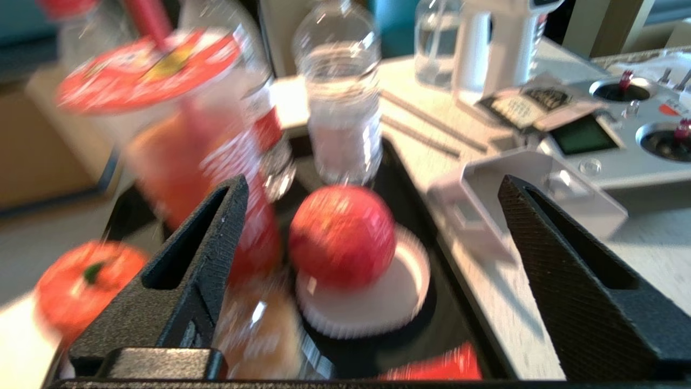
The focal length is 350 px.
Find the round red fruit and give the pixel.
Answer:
[341,235]

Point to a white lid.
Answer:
[373, 303]

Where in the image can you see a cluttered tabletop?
[485, 303]

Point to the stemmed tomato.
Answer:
(81, 286)

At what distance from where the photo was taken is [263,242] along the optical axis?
27.0cm

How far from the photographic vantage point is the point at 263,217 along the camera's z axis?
0.857 feet
